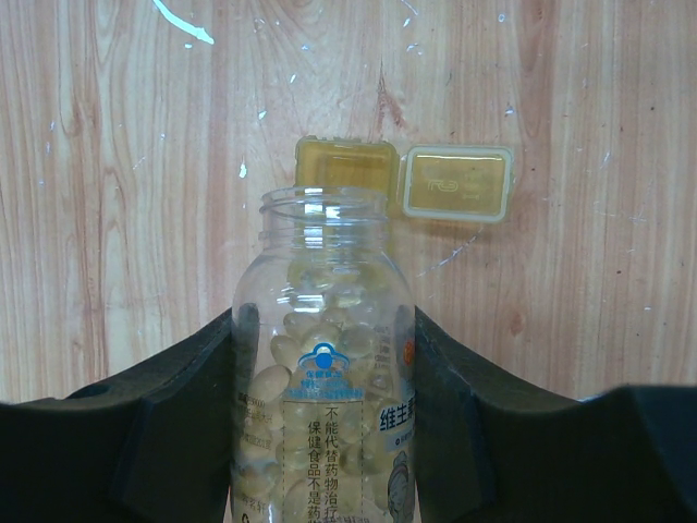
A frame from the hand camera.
Q: Camera distance of the spot at pixel (288, 399) in cm?
A: approx. 9.5 cm
Q: Let me know the depth of the spot at pixel (159, 392). Give it in cm.
A: approx. 7.5 cm
Q: Which is farther away in this picture, the spot at pixel (586, 352) or the spot at pixel (453, 404)?
A: the spot at pixel (586, 352)
Q: Distance between the spot at pixel (159, 392) and the spot at pixel (288, 399) please
Give it in cm.
A: approx. 3.0 cm
